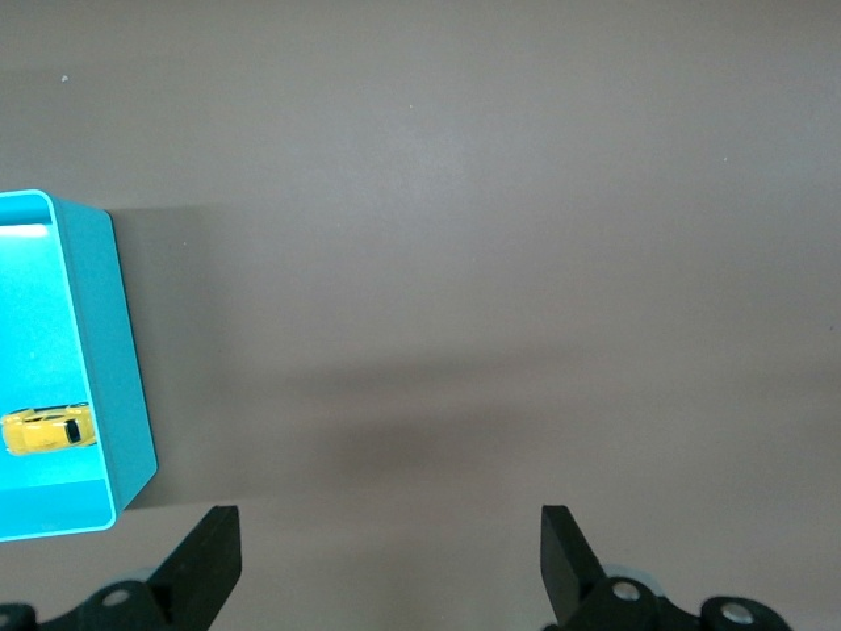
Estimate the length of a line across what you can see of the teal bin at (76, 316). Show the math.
Physical size ≈ 31.5 cm
Opposite edges: (78, 204), (78, 531)
Size in the image = 531 − 204 = 327 px
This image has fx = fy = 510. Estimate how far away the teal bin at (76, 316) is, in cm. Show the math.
Distance from the camera = focal length × physical size / size in the image = 510 × 31.5 / 327 = 49.1 cm
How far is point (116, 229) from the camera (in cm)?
54.0
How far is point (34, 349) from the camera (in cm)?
55.9
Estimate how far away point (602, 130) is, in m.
0.534
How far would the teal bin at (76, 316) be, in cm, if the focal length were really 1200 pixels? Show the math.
Distance from the camera = focal length × physical size / size in the image = 1200 × 31.5 / 327 = 115.6 cm
